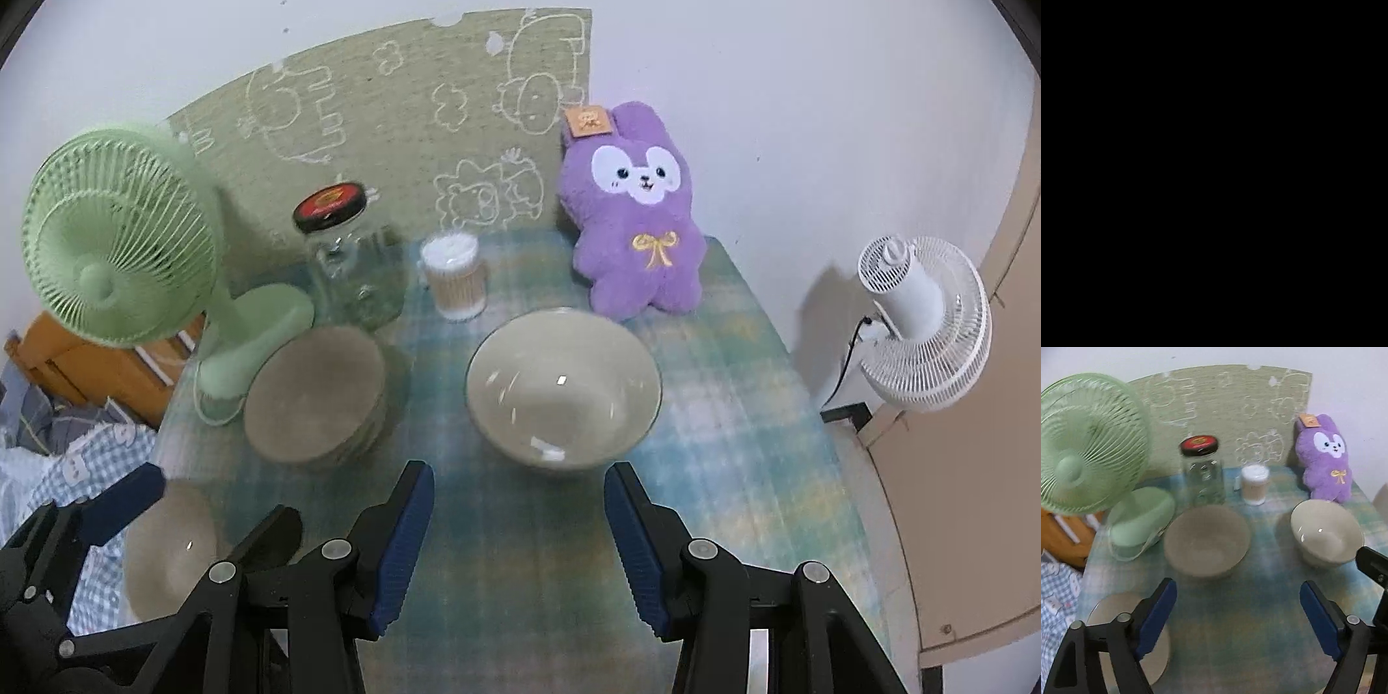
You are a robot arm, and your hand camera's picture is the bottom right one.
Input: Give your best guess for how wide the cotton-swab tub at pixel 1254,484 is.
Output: roughly 5.4 cm
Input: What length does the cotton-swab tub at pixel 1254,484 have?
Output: roughly 8.8 cm
